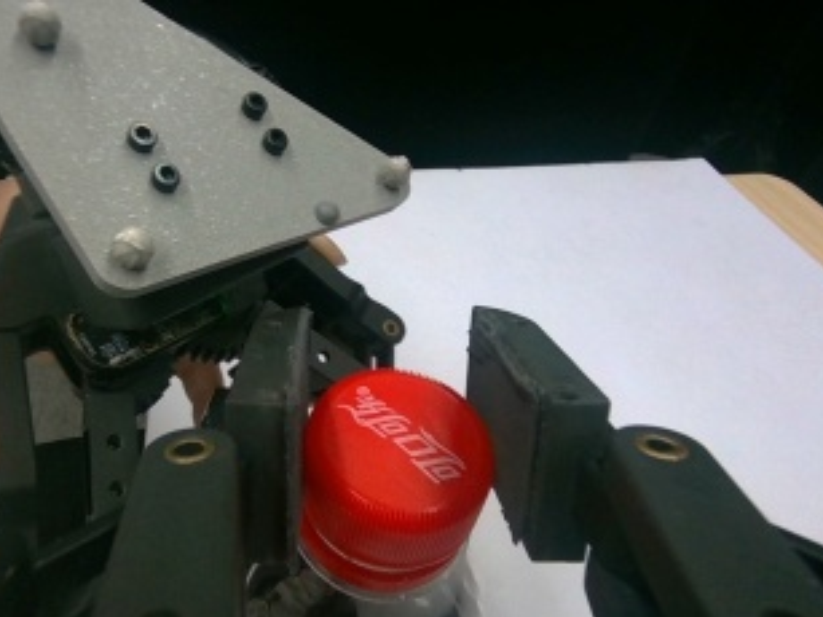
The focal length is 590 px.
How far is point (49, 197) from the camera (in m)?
0.08
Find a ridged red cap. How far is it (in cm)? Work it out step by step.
Pixel: (392, 476)
Endpoints: (394, 595), (402, 372)
Apparent span = sqrt((402 - 394)^2 + (595 - 372)^2) = 223 px
True span: about 3.9 cm
Distance = focal length * true span / apparent span = 590 * 3.9 / 223 = 10.3 cm
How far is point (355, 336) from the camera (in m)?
0.17
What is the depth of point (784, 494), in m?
0.30
